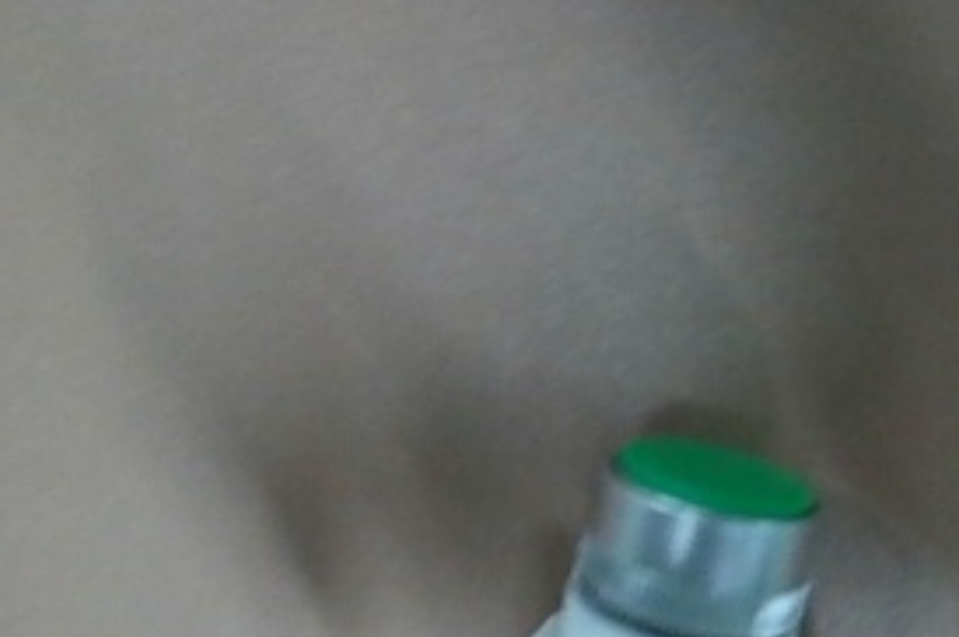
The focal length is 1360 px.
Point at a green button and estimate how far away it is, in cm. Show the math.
Position in the image: (712, 477)
Endpoints: (622, 455), (816, 504)
Span in the image = √((816 − 622)² + (504 − 455)²) = 200 px
Real span ≈ 2.4 cm
Depth = focal length × real span ÷ span in the image = 1360 × 2.4 ÷ 200 = 16.3 cm
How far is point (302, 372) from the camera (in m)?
0.180
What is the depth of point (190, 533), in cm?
18.5
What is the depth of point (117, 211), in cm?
18.3
